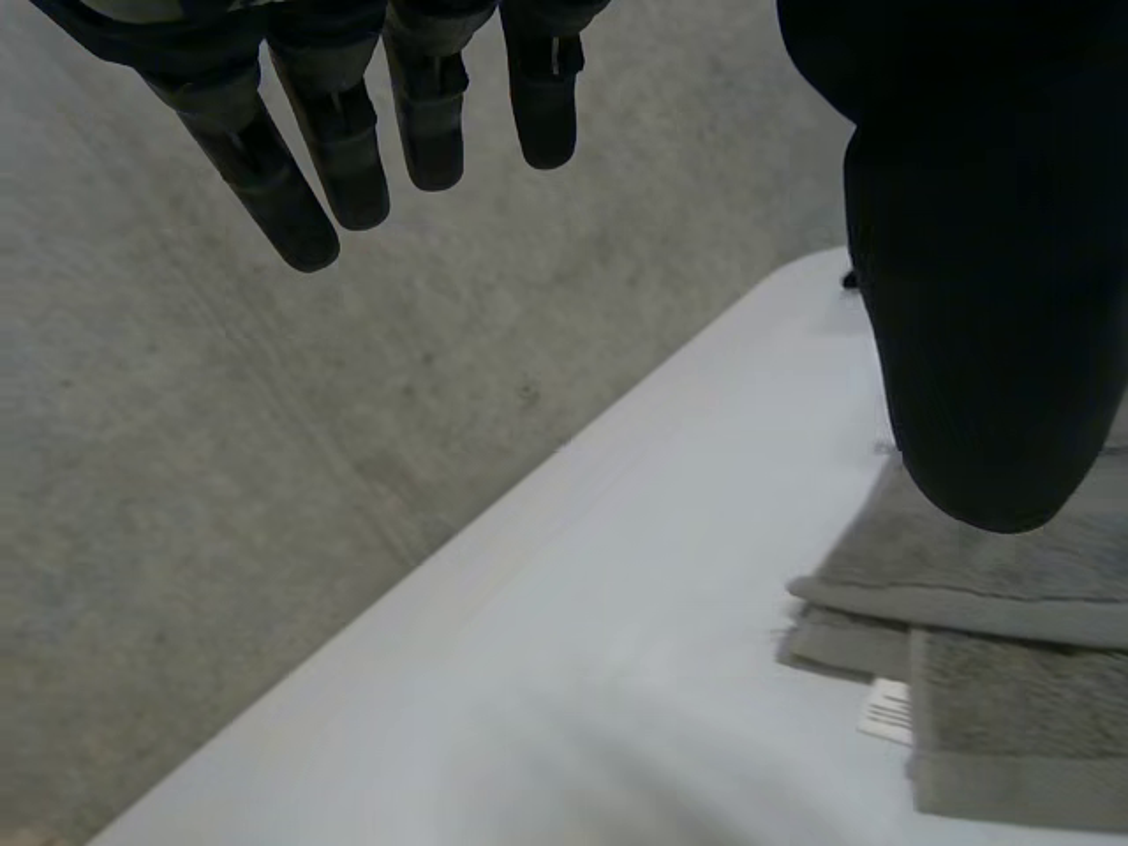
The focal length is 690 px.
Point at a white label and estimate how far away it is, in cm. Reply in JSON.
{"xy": [890, 711], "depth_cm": 29.1}
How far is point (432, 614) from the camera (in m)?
0.593
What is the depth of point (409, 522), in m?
0.708
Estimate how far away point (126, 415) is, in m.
0.573
